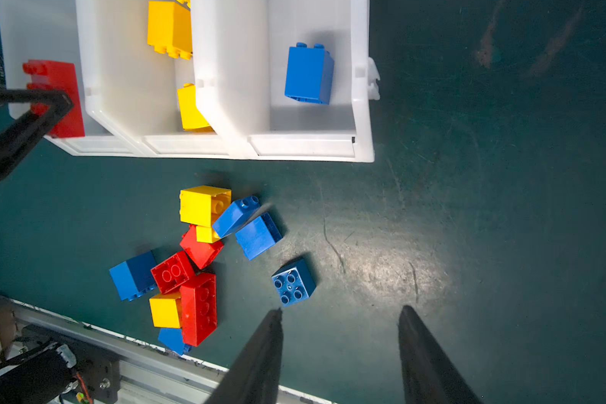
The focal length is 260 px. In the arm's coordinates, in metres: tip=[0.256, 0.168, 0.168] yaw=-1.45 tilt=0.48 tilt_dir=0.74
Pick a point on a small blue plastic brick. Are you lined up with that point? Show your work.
Small blue plastic brick: at (309, 81)
Where the gripper would land: (379, 221)
Error right in the image ≈ -0.055 m
Error up in the image ≈ 0.117 m
Image right, in the arm's axes = (cos(yaw), sin(yaw)) = (cos(-1.45), sin(-1.45)) = (0.121, -0.993)
Image up, in the arm's axes = (-sin(yaw), cos(yaw)) = (0.993, 0.121)
Move = error right × image right + error up × image up = -0.055 × (0.121, -0.993) + 0.117 × (0.993, 0.121) = (0.110, 0.069) m
New position = tip + move = (0.256, 0.168) + (0.110, 0.069) = (0.366, 0.237) m
Length of the move = √(0.110² + 0.069²) = 0.130 m
Lined up (within 0.02 m)? 0.130 ≥ 0.02, so no
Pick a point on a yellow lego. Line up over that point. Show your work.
Yellow lego: at (169, 17)
Where the gripper would land: (379, 221)
Error right in the image ≈ -0.198 m
Error up in the image ≈ 0.183 m
Image right, in the arm's axes = (cos(yaw), sin(yaw)) = (cos(-1.45), sin(-1.45)) = (0.121, -0.993)
Image up, in the arm's axes = (-sin(yaw), cos(yaw)) = (0.993, 0.121)
Move = error right × image right + error up × image up = -0.198 × (0.121, -0.993) + 0.183 × (0.993, 0.121) = (0.158, 0.219) m
New position = tip + move = (0.256, 0.168) + (0.158, 0.219) = (0.414, 0.387) m
Length of the move = √(0.158² + 0.219²) = 0.270 m
Lined up already (within 0.02 m)? 0.270 ≥ 0.02, so no
